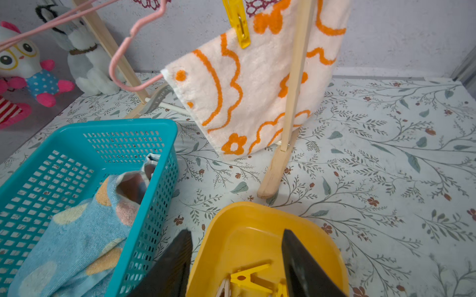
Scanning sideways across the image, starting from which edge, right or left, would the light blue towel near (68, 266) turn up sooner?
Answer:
left
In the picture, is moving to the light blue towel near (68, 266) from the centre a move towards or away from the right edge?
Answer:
away from
